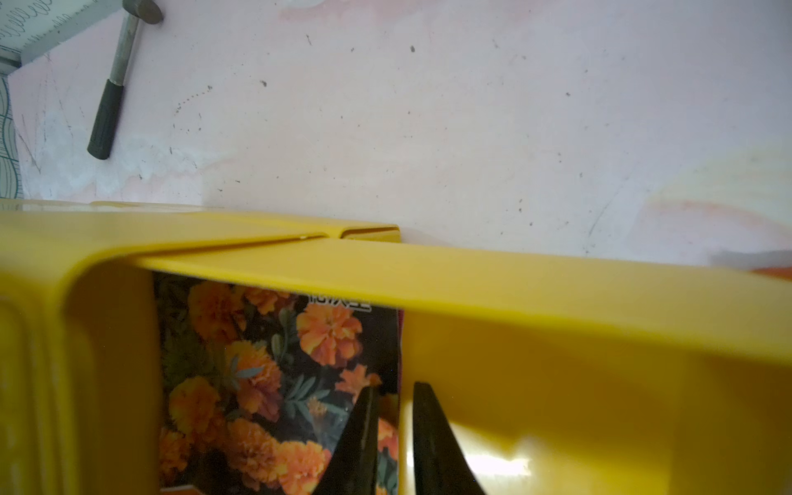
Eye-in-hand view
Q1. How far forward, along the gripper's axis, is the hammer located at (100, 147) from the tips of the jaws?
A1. Around 23.8 cm forward.

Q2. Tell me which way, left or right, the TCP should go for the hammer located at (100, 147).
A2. It's left for the hammer located at (100, 147).

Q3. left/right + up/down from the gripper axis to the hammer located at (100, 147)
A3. Shift 31.0 cm left and 4.2 cm up.

